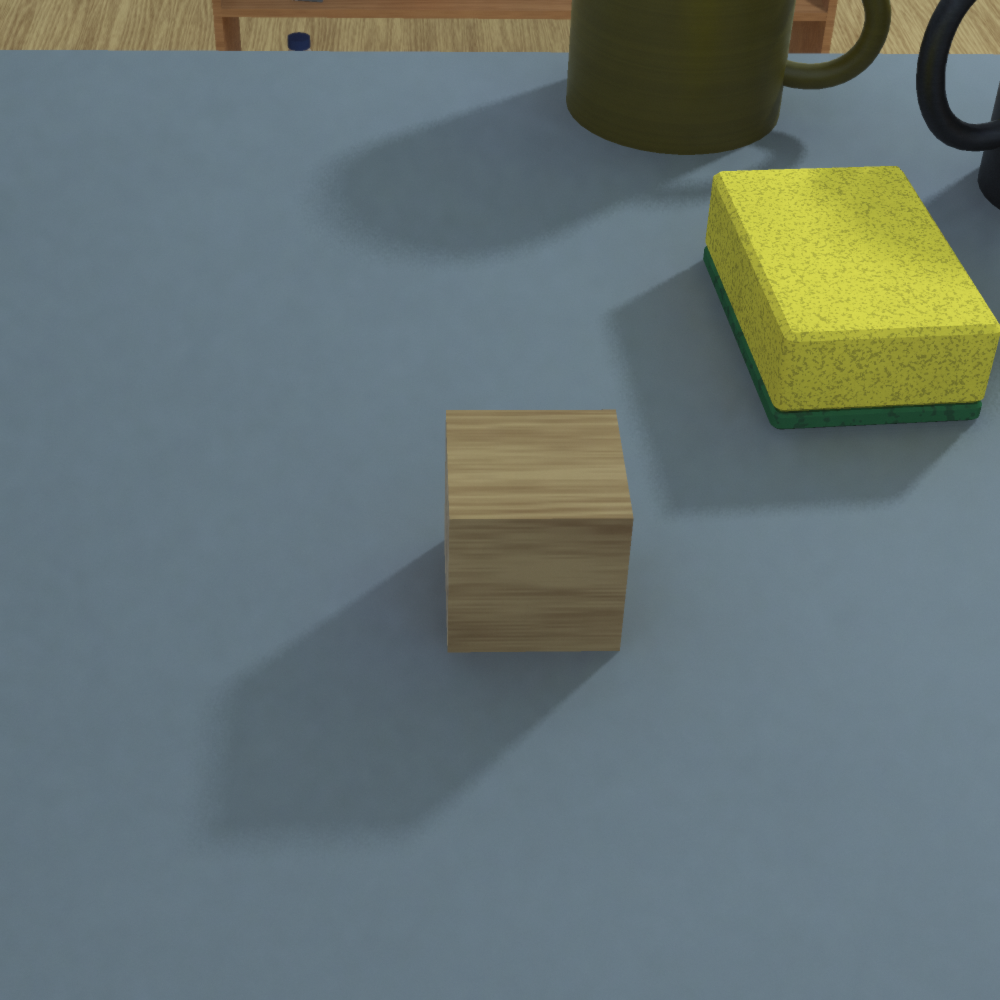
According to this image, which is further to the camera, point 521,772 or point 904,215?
point 904,215

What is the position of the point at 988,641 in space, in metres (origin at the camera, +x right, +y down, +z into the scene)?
(0.128, 0.037, 0.444)

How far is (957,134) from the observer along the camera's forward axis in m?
0.607

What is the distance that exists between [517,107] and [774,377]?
222 millimetres

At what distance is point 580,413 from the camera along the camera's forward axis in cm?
44.2

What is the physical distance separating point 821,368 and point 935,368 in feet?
0.116

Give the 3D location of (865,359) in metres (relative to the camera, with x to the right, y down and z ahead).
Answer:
(0.108, -0.041, 0.500)

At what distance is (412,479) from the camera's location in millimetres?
490

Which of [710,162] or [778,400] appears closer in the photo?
[778,400]

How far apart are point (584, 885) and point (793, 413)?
187 millimetres

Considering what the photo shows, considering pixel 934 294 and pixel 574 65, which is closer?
pixel 934 294

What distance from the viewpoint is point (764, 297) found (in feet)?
1.683

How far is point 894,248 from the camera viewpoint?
1.745ft

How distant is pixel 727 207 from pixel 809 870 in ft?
0.809

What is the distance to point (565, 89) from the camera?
69.1cm

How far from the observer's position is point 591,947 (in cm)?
36.5

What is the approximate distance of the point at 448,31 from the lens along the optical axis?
8.654 feet
